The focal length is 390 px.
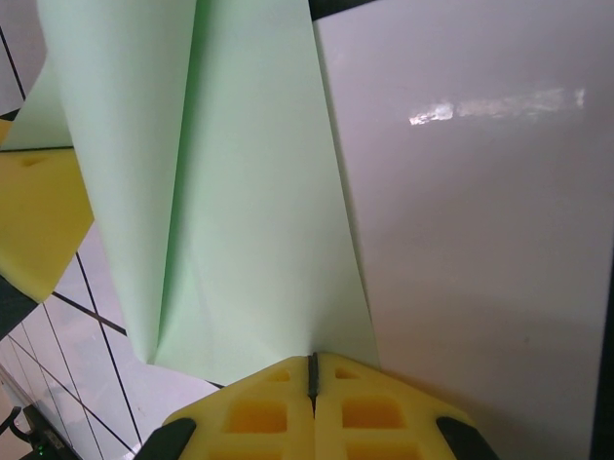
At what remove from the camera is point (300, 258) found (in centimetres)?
8.6

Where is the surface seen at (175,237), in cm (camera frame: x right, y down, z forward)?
(-3.9, 0.2, 11.3)

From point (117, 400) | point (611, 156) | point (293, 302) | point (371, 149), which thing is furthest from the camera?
point (117, 400)

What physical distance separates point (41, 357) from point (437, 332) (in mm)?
377

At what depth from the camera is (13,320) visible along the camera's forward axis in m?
0.102

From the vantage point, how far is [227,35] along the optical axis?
7.8 cm

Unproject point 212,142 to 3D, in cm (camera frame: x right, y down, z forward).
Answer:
(-2.2, -2.0, 9.1)

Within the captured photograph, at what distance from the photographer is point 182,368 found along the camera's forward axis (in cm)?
14.0

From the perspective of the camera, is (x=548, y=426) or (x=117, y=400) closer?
(x=548, y=426)

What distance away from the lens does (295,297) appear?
9.1cm

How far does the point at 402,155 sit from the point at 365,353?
0.043 m

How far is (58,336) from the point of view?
0.862 feet

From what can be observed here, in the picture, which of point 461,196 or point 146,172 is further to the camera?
point 146,172

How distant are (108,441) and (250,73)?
293 millimetres

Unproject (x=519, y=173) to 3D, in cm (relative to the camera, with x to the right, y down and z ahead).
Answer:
(2.9, -0.8, 5.3)

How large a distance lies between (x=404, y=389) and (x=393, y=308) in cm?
1.5

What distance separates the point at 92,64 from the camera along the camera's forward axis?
2.76 inches

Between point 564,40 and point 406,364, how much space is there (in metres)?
0.059

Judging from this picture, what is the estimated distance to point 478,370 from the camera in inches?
2.62

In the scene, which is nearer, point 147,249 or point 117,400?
point 147,249

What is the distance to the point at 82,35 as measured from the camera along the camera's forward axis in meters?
0.067

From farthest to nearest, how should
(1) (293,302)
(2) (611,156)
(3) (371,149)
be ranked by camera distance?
(1) (293,302) → (3) (371,149) → (2) (611,156)

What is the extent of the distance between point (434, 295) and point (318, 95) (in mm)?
41
